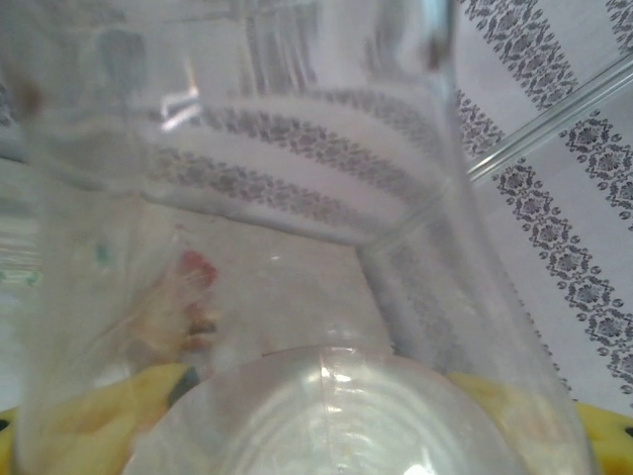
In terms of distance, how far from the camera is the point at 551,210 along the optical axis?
0.714m

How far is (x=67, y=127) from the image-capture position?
303mm

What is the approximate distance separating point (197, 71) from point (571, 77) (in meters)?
0.633

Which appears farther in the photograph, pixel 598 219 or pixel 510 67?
pixel 598 219

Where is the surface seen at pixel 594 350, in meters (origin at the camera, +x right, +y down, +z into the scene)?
(0.450, 0.183, 0.642)

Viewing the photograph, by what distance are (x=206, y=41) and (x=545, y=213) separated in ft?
2.177

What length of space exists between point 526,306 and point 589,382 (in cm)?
14.8

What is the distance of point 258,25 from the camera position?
292mm

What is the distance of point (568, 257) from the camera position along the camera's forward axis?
0.685m

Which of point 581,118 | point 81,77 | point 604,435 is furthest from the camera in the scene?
point 581,118

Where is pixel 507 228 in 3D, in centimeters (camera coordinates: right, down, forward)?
(36.6, -1.6, 76.4)

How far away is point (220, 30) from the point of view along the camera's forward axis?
289 millimetres

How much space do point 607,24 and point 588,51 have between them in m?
0.041

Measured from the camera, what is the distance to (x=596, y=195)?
66.8 cm

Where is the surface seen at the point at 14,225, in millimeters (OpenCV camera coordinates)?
(-317, -12, 409)

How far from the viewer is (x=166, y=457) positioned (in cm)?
7.2

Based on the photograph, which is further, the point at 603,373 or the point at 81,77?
the point at 603,373

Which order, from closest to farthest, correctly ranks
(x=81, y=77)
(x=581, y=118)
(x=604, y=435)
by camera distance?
(x=604, y=435), (x=81, y=77), (x=581, y=118)

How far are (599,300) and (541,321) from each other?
95 mm

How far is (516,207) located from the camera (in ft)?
2.483

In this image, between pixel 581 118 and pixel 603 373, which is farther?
pixel 581 118

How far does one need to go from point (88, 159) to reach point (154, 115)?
6.2cm

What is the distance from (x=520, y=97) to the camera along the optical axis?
0.662 m
